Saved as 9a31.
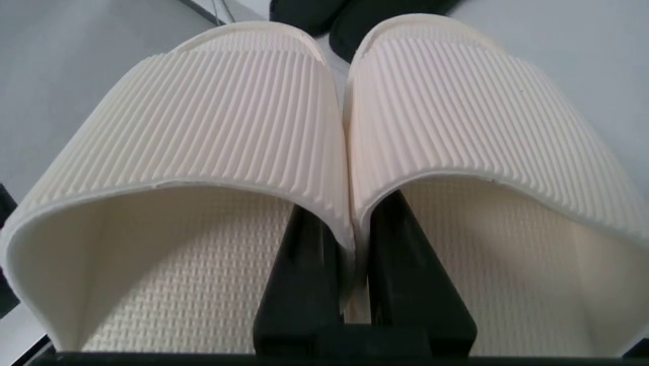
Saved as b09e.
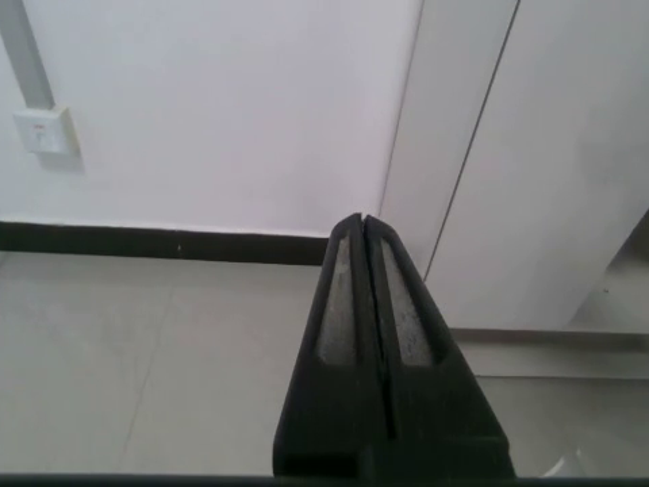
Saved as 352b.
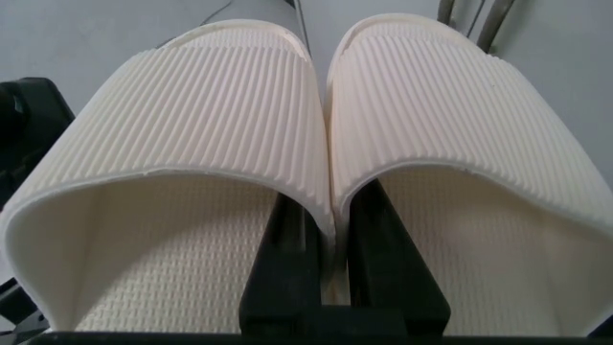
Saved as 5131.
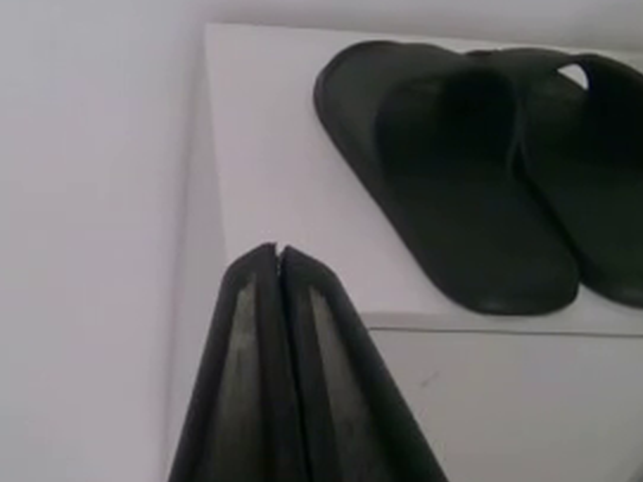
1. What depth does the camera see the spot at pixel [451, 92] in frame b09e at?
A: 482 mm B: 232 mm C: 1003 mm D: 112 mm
A
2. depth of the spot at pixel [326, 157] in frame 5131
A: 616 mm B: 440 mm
B
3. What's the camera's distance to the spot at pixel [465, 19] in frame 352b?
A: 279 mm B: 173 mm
A
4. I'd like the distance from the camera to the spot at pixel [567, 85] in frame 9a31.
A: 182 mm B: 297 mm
B
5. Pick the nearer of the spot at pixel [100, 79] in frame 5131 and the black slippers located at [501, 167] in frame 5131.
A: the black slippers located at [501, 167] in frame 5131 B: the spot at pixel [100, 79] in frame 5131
A
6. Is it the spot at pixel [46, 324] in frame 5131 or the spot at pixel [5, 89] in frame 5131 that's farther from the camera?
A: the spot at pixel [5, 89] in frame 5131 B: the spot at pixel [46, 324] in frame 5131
B
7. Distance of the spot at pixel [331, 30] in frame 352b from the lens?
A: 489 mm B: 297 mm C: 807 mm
A
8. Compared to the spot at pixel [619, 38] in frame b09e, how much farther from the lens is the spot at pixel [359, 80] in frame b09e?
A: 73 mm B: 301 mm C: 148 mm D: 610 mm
B
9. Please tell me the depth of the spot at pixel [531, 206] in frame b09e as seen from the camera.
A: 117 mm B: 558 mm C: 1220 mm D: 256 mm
B
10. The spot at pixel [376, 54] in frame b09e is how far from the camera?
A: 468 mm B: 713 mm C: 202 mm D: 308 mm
B
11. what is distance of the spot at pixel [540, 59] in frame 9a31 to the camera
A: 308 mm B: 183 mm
A
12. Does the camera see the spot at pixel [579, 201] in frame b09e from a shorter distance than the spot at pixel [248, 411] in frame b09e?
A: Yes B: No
A
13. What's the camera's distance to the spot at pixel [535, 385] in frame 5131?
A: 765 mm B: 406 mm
B
